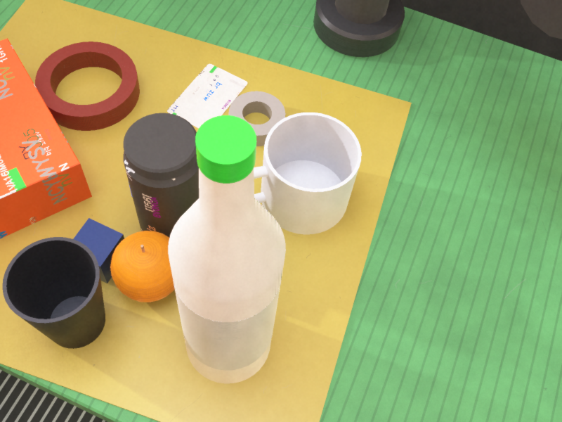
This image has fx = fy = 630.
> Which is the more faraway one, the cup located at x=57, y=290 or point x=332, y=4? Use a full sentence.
Between the cup located at x=57, y=290 and point x=332, y=4, the greater distance from the camera belongs to point x=332, y=4.
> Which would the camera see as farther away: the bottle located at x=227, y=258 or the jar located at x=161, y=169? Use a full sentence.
As for the bottle located at x=227, y=258 and the jar located at x=161, y=169, the farther away is the jar.
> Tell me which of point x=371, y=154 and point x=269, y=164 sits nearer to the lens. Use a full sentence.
Looking at point x=371, y=154 and point x=269, y=164, the camera sits closer to point x=269, y=164.
